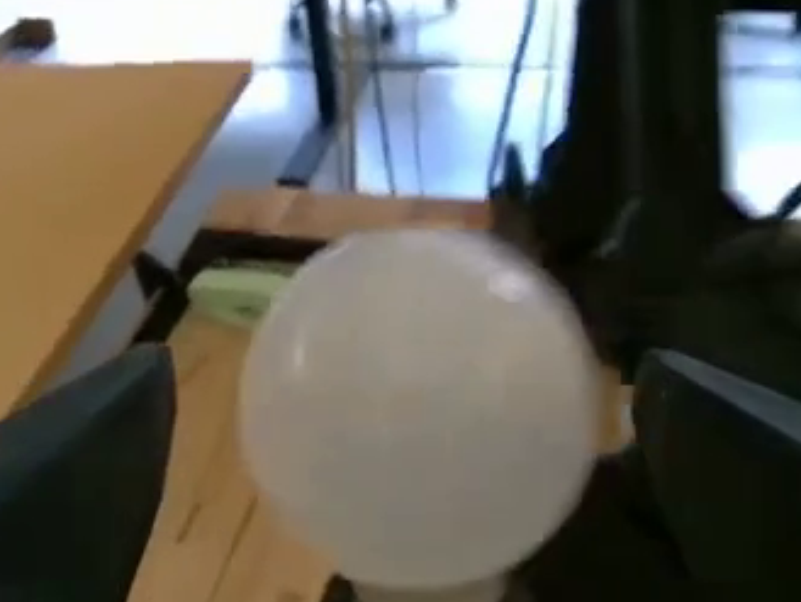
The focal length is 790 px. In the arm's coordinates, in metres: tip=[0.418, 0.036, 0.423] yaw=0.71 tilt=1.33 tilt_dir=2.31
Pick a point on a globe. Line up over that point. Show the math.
Globe: at (419, 408)
Going straight down, the gripper lands at: (409, 581)
Gap right in the picture ≈ 0.005 m
Gap up in the picture ≈ 0.014 m
Picture right, in the arm's axes = (cos(yaw), sin(yaw)) = (cos(0.71), sin(0.71)) = (0.758, 0.652)
Picture up, in the arm's axes = (-sin(yaw), cos(yaw)) = (-0.652, 0.758)
Move = gap right × picture right + gap up × picture up = 0.005 × (0.758, 0.652) + 0.014 × (-0.652, 0.758) = (-0.005, 0.014) m
Goal = tip + move = (0.418, 0.036) + (-0.005, 0.014) = (0.413, 0.050) m
Distance to move = √((-0.005)² + 0.014²) = 0.015 m
Lined up already (within 0.02 m)? 0.015 < 0.02, so yes
